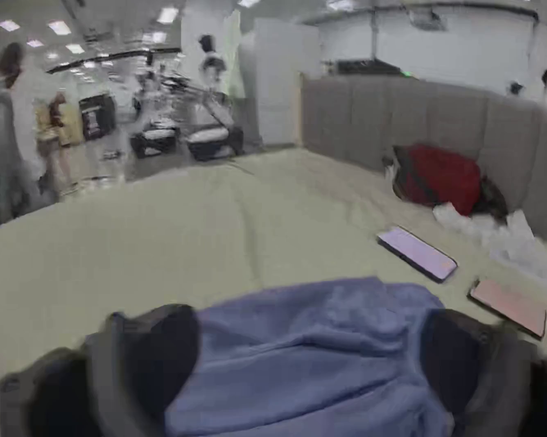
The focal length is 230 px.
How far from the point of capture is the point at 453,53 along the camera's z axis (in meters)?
3.676

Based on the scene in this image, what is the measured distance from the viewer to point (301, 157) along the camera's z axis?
96.3 cm

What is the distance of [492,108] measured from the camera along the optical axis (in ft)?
1.241

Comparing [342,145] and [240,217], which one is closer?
[240,217]

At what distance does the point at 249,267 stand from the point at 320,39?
3.432m

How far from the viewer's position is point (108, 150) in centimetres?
349.3

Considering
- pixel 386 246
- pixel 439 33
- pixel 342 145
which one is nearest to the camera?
pixel 386 246

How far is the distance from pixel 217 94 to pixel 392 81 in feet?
7.987

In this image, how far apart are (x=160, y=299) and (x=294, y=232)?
28.4cm

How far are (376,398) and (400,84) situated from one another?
80.4cm

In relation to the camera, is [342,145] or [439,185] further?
[342,145]

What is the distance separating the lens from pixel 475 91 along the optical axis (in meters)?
0.408

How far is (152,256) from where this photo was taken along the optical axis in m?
0.413

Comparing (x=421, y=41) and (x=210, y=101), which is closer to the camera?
(x=210, y=101)

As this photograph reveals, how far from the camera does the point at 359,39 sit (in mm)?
4979

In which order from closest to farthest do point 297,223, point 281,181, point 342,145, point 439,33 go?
point 297,223 → point 281,181 → point 342,145 → point 439,33

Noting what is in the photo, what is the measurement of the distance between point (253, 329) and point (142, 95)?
11.841 feet

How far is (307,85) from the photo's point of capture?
0.929 m

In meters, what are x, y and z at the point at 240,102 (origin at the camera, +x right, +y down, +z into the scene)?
(-0.534, -1.702, 3.184)

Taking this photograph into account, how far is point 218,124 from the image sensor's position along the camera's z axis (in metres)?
2.928

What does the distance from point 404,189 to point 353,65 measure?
3.895 m

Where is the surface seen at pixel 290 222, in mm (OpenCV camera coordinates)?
(38, 10, 509)

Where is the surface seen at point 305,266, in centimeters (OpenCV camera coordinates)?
(5.2, 8.2, 38.4)
